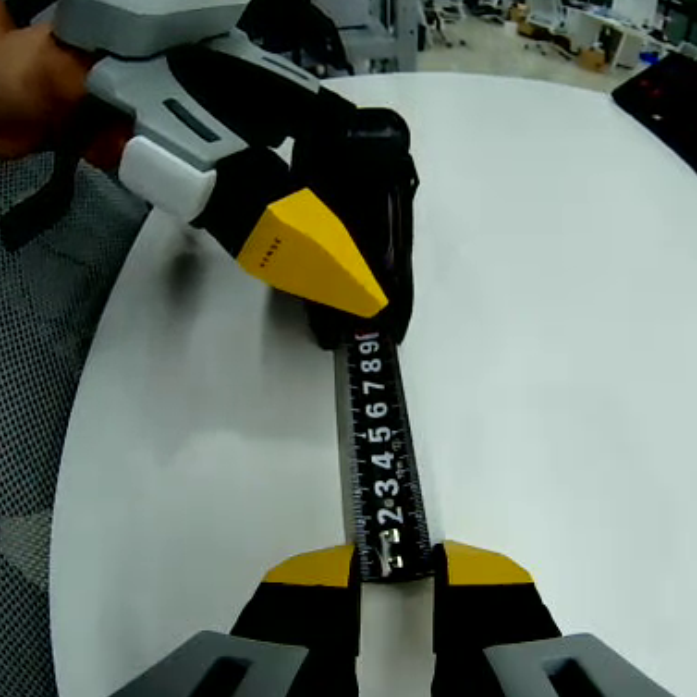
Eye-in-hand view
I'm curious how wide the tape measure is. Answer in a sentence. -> A gripper closing on the tape measure needs an opening of about 21 millimetres.
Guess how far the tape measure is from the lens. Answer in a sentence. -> Seen from the camera, the tape measure lies at a depth of 107 millimetres.
